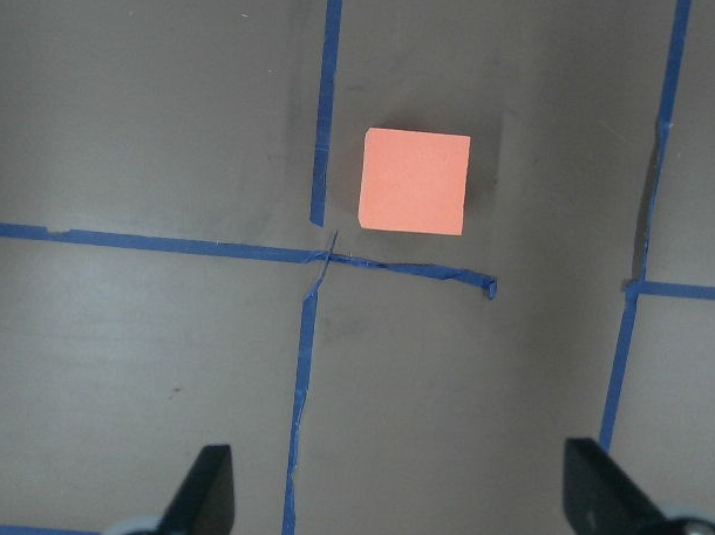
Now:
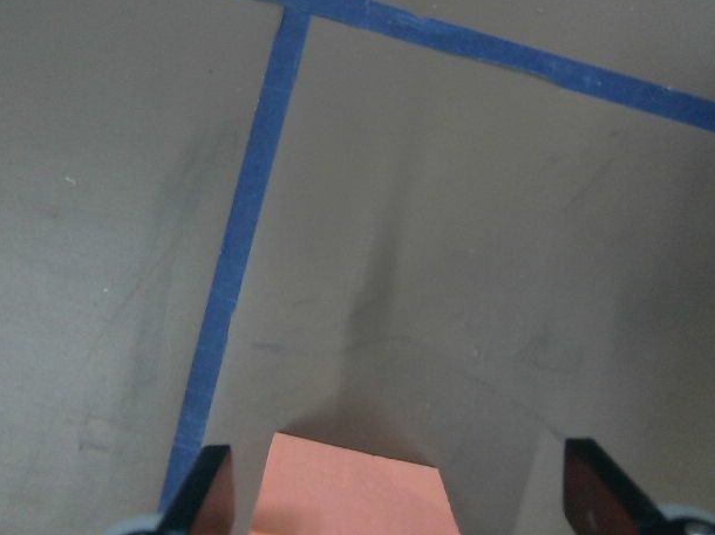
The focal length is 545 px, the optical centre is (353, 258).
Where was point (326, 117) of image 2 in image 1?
out of view
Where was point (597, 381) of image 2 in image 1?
[529, 82]
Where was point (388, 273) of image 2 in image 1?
[411, 40]
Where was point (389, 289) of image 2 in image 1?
[413, 49]
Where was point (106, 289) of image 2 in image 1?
[269, 72]
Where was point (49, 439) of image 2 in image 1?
[251, 158]
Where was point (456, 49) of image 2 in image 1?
out of view
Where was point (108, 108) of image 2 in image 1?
out of view
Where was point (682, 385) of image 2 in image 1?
[576, 77]
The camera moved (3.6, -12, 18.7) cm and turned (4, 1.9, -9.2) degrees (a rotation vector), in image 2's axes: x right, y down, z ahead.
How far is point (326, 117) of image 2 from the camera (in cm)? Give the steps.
Match in image 1: out of view, so can't triangulate
Depth ≈ 18.5 cm
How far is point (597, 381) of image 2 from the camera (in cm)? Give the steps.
Match in image 1: (529, 82)
Lens distortion: small
Corrected for the turn = (529, 82) rotated by (-4, -1.9, 9.2) degrees = (528, 152)
Disparity in y = 152 - 381 = -229 px
Pixels from centre = 152 - 258 = -106 px
Depth = (focal length × move down - pixels from centre × move ahead) / disparity = (545 × (-12) - (-106) × 18.7) / (-229) = (-6540 - (-1982.2)) / (-229) = -4557.8 / (-229) = 19.9 cm
